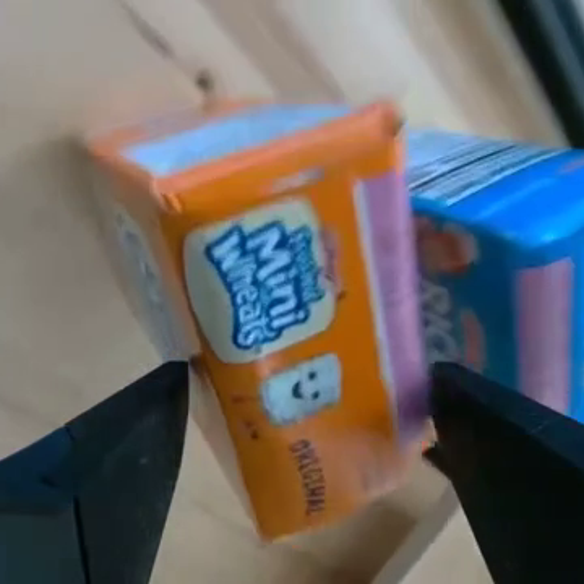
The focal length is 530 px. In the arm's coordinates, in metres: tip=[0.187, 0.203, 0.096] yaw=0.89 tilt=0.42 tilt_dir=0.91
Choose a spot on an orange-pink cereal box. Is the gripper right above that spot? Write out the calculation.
Orange-pink cereal box: pixel (274, 309)
Where the gripper would land: (317, 388)
Offset right in the image ≈ -0.015 m
Offset up in the image ≈ 0.024 m
Image right, in the arm's axes = (cos(yaw), sin(yaw)) = (cos(0.89), sin(0.89)) = (0.629, 0.777)
Image up, in the arm's axes = (-sin(yaw), cos(yaw)) = (-0.777, 0.629)
Move = offset right × image right + offset up × image up = -0.015 × (0.629, 0.777) + 0.024 × (-0.777, 0.629) = (-0.028, 0.003) m
Goal = tip + move = (0.187, 0.203) + (-0.028, 0.003) = (0.159, 0.206) m
Length of the move = √((-0.028)² + 0.003²) = 0.028 m
Lined up (within 0.02 m)? 0.028 ≥ 0.02, so no
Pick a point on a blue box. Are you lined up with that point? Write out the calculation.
Blue box: pixel (534, 268)
Where the gripper would land: (317, 388)
Offset right in the image ≈ 0.042 m
Offset up in the image ≈ 0.025 m
Image right, in the arm's axes = (cos(yaw), sin(yaw)) = (cos(0.89), sin(0.89)) = (0.629, 0.777)
Image up, in the arm's axes = (-sin(yaw), cos(yaw)) = (-0.777, 0.629)
Move = offset right × image right + offset up × image up = 0.042 × (0.629, 0.777) + 0.025 × (-0.777, 0.629) = (0.007, 0.048) m
Goal = tip + move = (0.187, 0.203) + (0.007, 0.048) = (0.194, 0.251) m
Length of the move = √(0.007² + 0.048²) = 0.049 m
Lined up (within 0.02 m)? 0.049 ≥ 0.02, so no
